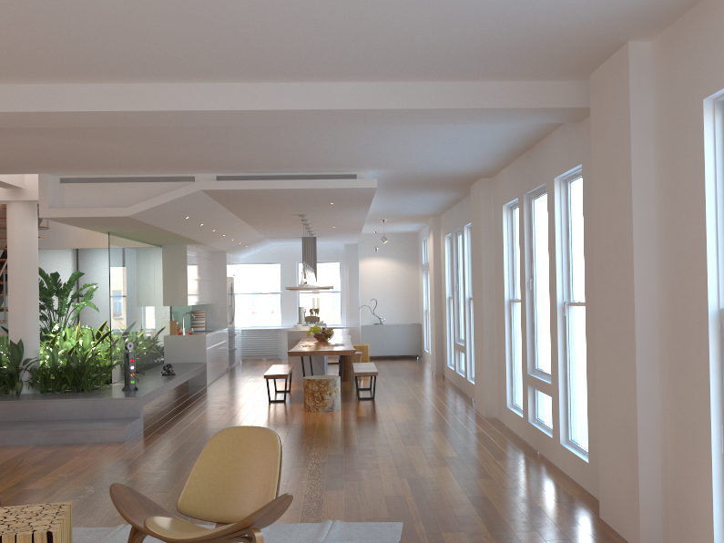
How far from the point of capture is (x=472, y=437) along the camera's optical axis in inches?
310

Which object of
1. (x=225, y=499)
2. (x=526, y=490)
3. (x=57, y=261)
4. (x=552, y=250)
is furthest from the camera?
(x=57, y=261)

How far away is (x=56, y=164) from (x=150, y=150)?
1.23 metres

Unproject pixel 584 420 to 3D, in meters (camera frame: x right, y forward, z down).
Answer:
(1.67, 6.00, 1.12)

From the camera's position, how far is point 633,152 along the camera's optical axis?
4.39 metres

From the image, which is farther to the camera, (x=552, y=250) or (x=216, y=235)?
(x=216, y=235)

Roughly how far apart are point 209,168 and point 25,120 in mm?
2742

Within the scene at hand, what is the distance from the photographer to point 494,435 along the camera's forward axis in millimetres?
7988

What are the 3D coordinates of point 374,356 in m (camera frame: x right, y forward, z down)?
(0.28, 17.67, 1.87)

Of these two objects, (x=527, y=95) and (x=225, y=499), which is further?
(x=527, y=95)

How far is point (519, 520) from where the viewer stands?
5014 mm

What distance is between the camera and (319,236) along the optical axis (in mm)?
15487

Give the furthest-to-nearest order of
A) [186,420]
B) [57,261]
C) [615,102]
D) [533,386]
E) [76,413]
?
[57,261] > [186,420] > [76,413] > [533,386] > [615,102]

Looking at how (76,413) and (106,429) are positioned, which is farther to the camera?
(76,413)

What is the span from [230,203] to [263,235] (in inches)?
211

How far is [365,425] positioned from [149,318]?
4.81 m

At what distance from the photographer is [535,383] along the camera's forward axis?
7.17 metres

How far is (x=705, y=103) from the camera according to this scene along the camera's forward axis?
12.4ft

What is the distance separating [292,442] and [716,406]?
486 cm

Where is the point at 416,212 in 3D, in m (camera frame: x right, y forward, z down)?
(0.88, 13.01, -0.95)

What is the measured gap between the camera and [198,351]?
42.8 feet

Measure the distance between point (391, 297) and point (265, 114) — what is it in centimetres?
1257

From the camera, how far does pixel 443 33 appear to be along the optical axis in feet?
13.9
